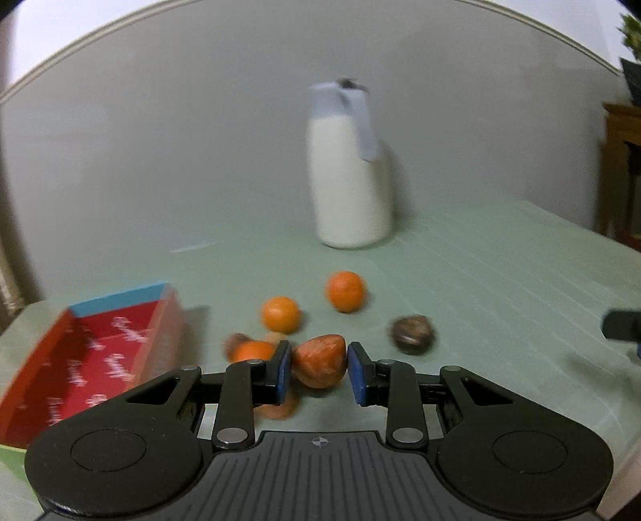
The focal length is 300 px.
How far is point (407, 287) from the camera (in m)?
0.352
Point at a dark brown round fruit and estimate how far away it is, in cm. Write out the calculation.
Pixel: (413, 334)
Edges: (410, 315), (415, 355)
Apparent span = √((415 − 410)² + (355 − 315)²) = 40 px
True span ≈ 3.5 cm
Depth = focal length × true span / apparent span = 300 × 3.5 / 40 = 26.2 cm
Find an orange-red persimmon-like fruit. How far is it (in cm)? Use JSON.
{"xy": [319, 360], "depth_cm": 15.6}
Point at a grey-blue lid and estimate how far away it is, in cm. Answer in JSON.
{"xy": [327, 101], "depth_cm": 38.6}
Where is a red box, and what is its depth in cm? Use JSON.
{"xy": [91, 356], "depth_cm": 28.4}
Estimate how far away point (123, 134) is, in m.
0.437
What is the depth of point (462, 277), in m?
0.352
